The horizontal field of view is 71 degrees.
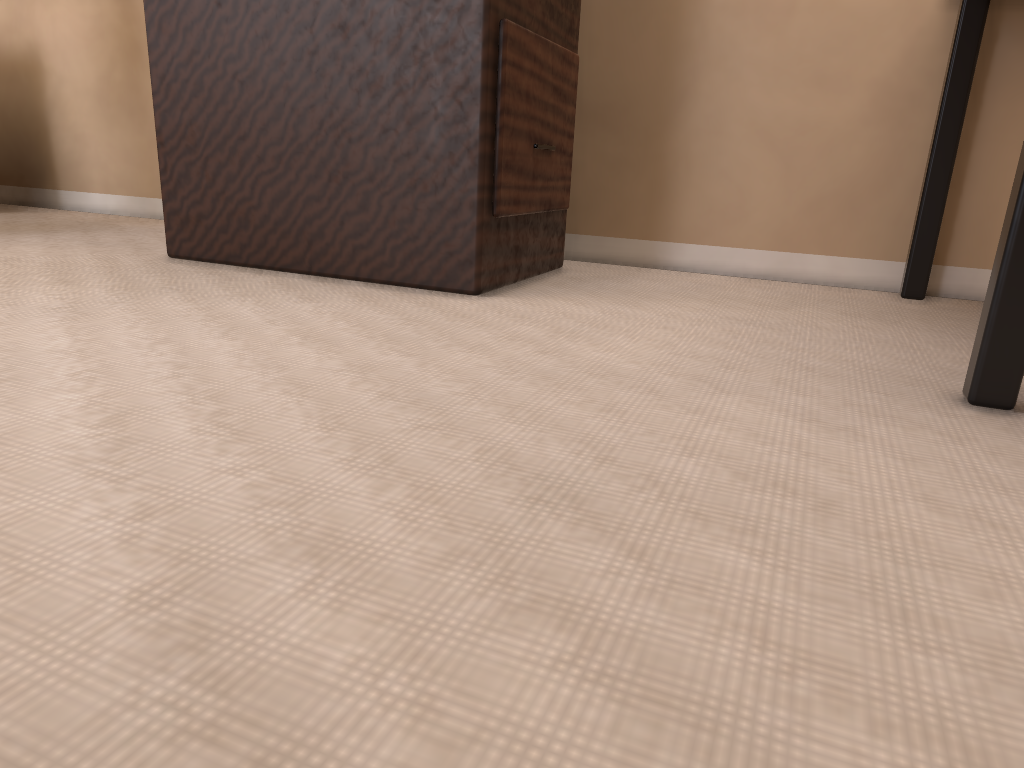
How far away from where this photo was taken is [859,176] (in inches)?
79.09

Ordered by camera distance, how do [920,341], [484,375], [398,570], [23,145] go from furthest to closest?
1. [23,145]
2. [920,341]
3. [484,375]
4. [398,570]

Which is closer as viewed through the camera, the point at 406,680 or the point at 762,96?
the point at 406,680

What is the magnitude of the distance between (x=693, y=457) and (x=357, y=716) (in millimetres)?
498

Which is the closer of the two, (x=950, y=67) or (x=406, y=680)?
(x=406, y=680)

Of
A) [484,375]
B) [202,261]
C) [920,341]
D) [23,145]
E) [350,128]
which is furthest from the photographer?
[23,145]

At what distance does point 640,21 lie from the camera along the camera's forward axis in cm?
212.8

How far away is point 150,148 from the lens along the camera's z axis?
298.7 centimetres

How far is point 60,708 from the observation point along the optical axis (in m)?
0.400

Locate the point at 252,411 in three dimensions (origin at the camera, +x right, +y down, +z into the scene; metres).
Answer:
(-0.315, 0.033, 0.869)

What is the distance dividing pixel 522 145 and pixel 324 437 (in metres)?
1.135

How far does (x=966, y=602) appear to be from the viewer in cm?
54.5

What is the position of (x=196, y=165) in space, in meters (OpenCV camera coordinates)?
(-0.835, -0.578, 1.891)

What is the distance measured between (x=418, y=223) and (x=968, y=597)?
1.375m

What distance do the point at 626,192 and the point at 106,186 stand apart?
232.7 cm

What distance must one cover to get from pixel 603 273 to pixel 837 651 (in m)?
1.741

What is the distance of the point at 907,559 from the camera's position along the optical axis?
602 millimetres

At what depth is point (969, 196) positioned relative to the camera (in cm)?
192.1

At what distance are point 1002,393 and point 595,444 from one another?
2.056ft

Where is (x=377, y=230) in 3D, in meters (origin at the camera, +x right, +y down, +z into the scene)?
(-0.325, -0.371, 1.727)

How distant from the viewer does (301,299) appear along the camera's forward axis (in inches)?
60.87

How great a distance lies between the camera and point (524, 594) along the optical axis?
52.7 centimetres

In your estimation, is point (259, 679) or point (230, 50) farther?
point (230, 50)
